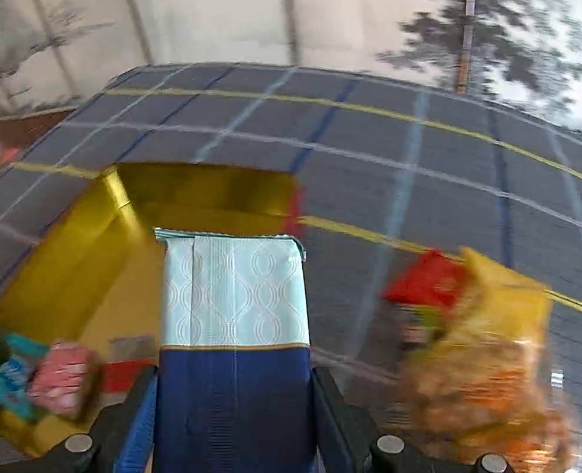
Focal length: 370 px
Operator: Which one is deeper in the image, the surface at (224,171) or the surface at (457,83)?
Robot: the surface at (457,83)
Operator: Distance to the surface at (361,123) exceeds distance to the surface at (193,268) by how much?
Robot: 11.0 in
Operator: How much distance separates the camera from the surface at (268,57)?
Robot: 40.0 in
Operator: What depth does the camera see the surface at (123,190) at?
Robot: 11.9 in
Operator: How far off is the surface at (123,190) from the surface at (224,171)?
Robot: 4.2 in
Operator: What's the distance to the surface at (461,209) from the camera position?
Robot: 11.8 in
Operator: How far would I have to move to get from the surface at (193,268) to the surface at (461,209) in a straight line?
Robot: 10.2 in
